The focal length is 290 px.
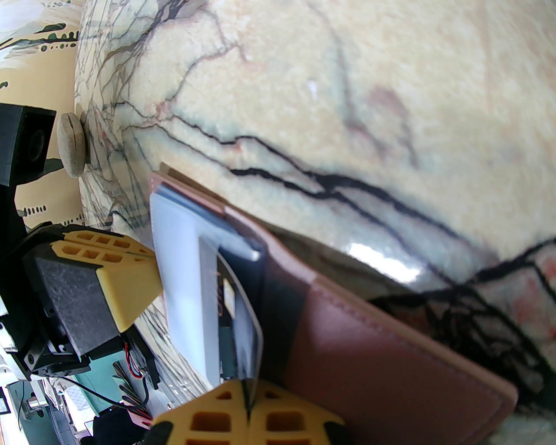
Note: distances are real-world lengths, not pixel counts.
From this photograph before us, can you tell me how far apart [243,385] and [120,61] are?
0.675 feet

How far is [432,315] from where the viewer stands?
0.05 meters

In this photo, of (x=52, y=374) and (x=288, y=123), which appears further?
(x=52, y=374)

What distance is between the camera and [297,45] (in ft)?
0.20

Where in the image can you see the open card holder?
(383, 347)

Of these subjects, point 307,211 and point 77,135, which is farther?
point 77,135

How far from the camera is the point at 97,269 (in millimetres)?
115

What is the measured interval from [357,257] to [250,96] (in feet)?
0.17

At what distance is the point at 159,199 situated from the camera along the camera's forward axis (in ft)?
0.41

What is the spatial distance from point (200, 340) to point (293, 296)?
6.9cm

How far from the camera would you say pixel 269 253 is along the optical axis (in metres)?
0.08

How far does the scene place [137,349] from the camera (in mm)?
278

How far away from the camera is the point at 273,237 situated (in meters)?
0.08

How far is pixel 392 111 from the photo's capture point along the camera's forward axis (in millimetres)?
48

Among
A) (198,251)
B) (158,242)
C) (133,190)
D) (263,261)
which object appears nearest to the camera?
(263,261)

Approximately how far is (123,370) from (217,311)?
2.460 feet

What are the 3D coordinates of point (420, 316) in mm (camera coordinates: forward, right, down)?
(52, 36, 19)

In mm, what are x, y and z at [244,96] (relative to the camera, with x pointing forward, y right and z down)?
(79, -2, -37)
